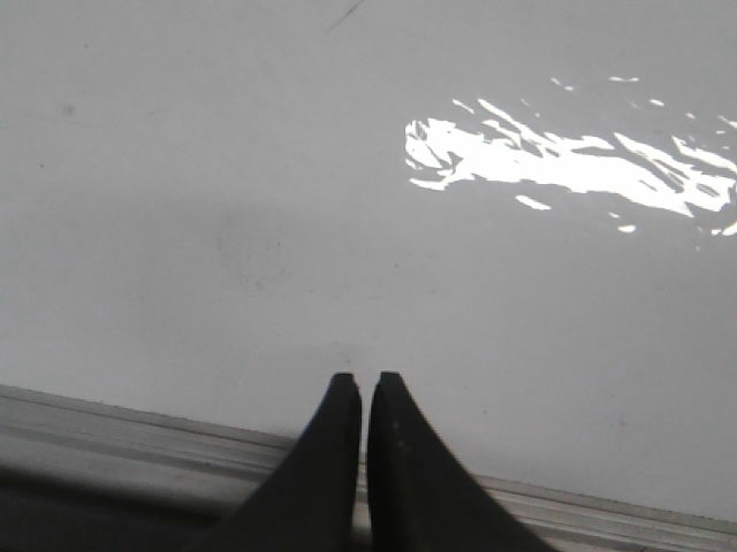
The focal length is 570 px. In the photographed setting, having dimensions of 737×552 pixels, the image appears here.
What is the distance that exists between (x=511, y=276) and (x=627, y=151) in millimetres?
51

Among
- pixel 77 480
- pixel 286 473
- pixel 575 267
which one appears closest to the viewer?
pixel 286 473

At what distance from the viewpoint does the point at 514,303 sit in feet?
0.510

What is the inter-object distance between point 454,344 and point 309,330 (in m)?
0.039

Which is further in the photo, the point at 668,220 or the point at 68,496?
the point at 668,220

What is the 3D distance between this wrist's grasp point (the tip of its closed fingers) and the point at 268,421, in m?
0.042

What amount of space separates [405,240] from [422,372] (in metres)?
0.036

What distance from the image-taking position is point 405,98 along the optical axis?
6.44 inches

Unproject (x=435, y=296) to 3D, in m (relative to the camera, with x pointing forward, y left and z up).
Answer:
(0.155, -0.018, -0.012)

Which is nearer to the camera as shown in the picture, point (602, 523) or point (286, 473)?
point (286, 473)

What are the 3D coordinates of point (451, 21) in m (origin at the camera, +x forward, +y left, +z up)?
(0.171, -0.025, 0.069)

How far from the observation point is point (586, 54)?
0.552ft

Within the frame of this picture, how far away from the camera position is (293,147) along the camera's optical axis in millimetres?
160

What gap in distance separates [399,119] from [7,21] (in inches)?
4.64

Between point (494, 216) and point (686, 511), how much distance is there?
0.293 feet

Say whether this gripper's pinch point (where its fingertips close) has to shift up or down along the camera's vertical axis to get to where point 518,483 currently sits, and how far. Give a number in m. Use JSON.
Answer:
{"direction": "down", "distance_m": 0.025}

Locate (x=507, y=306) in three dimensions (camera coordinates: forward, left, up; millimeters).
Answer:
(155, -38, -15)

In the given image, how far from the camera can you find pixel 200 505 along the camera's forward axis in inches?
5.32

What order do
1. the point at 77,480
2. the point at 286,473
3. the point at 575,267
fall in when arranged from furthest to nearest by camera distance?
the point at 575,267
the point at 77,480
the point at 286,473

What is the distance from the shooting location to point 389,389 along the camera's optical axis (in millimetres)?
105

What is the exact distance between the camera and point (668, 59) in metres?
0.170

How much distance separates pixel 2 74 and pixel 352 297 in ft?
0.389

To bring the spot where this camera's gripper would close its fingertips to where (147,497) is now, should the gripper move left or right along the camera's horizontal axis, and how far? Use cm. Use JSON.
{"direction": "left", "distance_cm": 5.2}

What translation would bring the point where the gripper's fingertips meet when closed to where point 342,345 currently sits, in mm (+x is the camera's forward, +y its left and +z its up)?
(36, 7, 8)

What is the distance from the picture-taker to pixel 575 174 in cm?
16.3

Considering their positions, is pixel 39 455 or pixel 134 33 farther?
pixel 134 33

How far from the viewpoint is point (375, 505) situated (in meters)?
0.100
